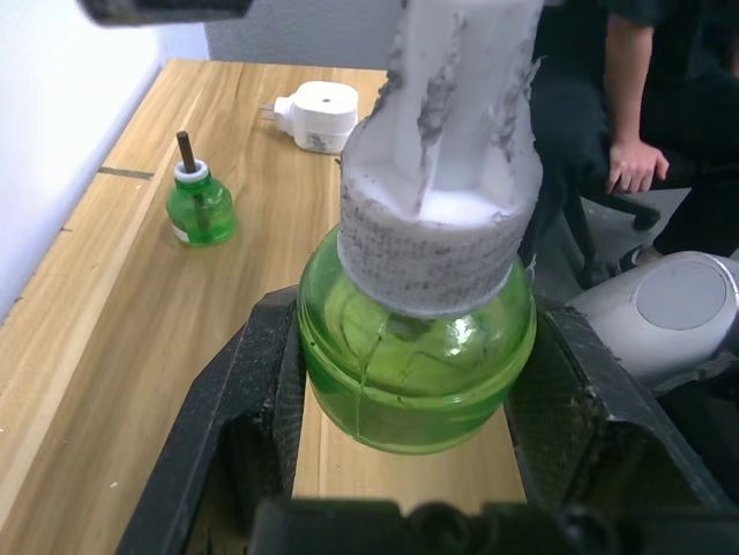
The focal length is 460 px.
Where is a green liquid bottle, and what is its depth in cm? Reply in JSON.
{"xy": [407, 384], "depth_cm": 6.9}
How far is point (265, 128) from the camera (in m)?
0.41
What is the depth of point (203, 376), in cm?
6.7
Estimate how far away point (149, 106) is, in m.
0.43
